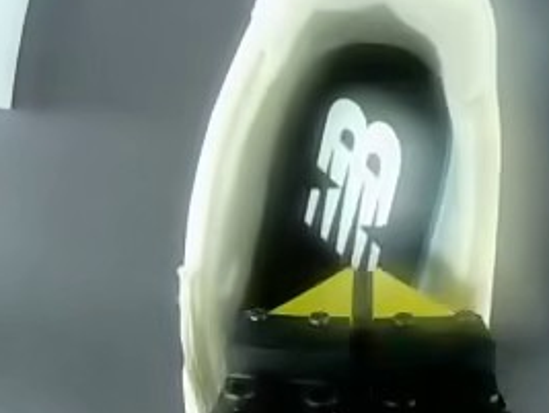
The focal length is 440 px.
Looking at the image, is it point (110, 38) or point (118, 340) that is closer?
point (110, 38)

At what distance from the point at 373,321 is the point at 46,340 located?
0.21 m

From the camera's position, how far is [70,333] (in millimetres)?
215

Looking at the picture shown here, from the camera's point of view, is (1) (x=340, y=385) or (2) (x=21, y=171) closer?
(1) (x=340, y=385)

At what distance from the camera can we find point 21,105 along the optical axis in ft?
0.66

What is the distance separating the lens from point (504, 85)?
0.16 metres

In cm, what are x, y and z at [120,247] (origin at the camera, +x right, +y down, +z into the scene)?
(-7.5, 2.2, 20.1)

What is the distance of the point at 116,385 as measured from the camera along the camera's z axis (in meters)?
0.21

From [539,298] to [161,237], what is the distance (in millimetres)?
176

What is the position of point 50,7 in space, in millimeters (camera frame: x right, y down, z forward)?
(-126, -95, 193)

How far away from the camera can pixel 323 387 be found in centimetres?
7.8

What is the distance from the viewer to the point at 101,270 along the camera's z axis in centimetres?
20.5

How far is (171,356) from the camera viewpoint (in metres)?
0.20

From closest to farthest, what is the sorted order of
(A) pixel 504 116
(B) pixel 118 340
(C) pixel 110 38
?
(A) pixel 504 116 → (C) pixel 110 38 → (B) pixel 118 340

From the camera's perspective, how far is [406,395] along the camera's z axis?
0.07 meters

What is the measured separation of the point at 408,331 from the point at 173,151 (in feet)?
0.45

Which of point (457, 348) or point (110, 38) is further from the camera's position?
point (110, 38)

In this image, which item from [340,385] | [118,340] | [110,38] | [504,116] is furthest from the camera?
[118,340]

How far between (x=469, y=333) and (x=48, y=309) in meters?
0.21

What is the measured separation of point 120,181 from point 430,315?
0.15 m

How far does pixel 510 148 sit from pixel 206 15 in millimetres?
148

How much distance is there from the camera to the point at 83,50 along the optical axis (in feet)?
0.63

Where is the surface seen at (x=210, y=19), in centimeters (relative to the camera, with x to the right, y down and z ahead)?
(-3.1, -8.1, 18.0)
